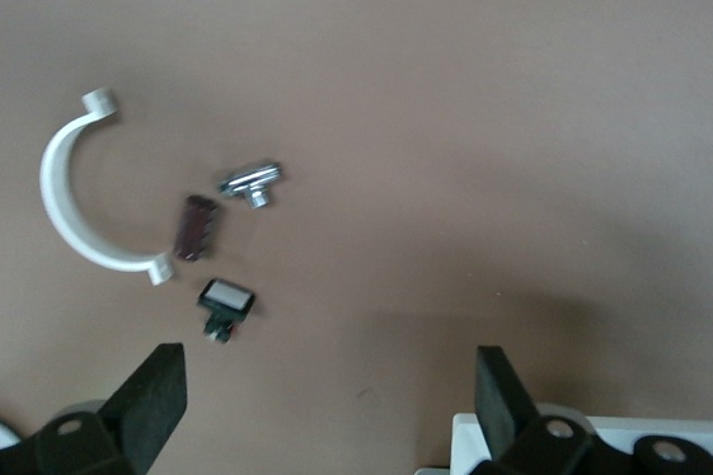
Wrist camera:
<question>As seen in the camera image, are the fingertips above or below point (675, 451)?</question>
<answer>Above</answer>
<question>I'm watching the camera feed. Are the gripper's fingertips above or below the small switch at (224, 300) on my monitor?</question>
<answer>Below</answer>
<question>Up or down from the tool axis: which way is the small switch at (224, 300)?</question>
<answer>Down</answer>
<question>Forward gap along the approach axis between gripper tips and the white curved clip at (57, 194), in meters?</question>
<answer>About 0.331 meters</answer>
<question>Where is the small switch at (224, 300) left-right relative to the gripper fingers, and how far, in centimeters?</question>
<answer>Left: 12.7 centimeters</answer>
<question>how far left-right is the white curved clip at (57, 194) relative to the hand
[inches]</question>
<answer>Left: 11.6 inches</answer>
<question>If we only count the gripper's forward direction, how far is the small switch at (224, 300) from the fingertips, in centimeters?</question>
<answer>About 32.2 centimeters</answer>
